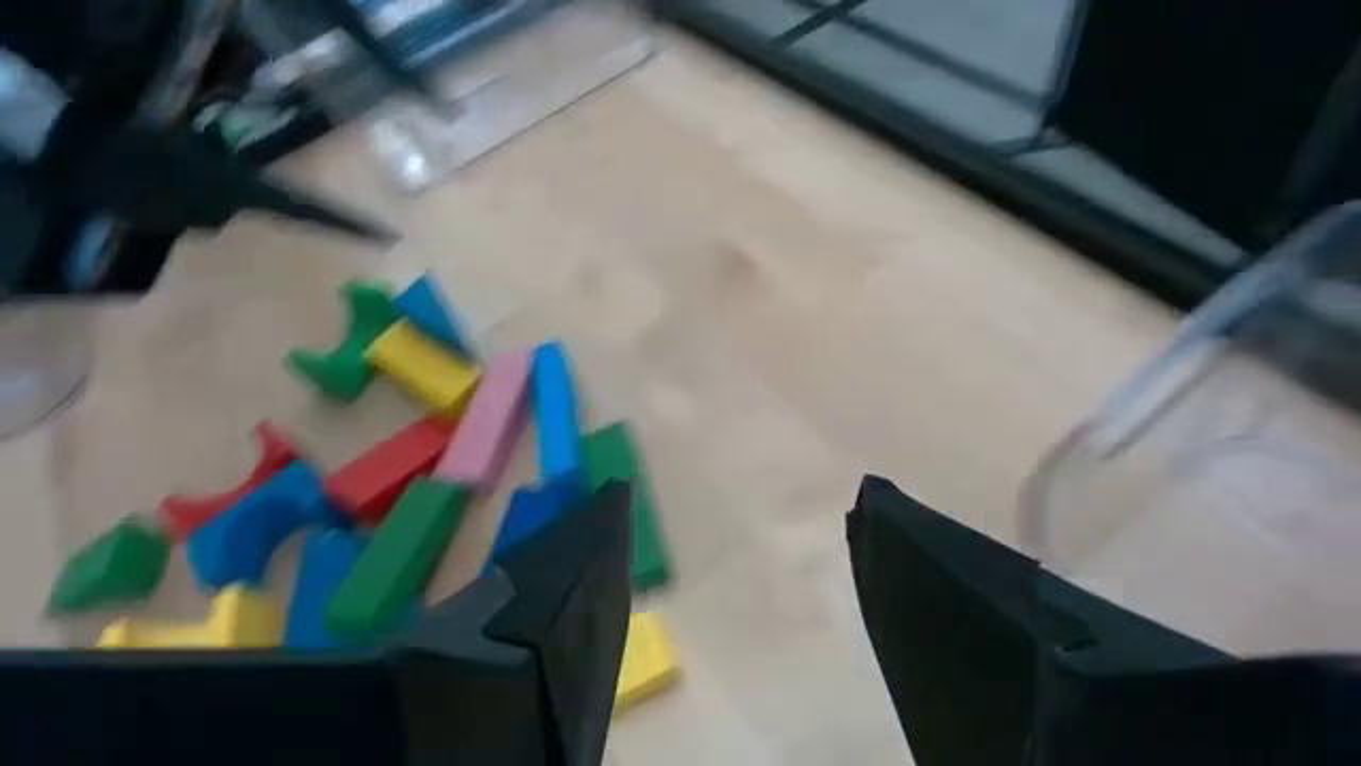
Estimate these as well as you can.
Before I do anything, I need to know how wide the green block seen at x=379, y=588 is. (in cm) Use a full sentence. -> Width-wise, the green block seen at x=379, y=588 comes in at 2.8cm.
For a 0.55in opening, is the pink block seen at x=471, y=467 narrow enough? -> no
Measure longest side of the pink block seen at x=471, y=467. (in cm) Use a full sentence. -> Along its longest axis, the pink block seen at x=471, y=467 measures 7.3cm.
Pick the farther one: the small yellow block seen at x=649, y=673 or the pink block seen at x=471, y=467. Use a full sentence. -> In this photo, of the small yellow block seen at x=649, y=673 and the pink block seen at x=471, y=467, the more distant one is the pink block.
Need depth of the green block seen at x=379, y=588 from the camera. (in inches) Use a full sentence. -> The green block seen at x=379, y=588 sits 10.7in from the camera.
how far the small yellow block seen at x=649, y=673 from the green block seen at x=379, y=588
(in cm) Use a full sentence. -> Between the small yellow block seen at x=649, y=673 and the green block seen at x=379, y=588, the distance is 11.4cm.
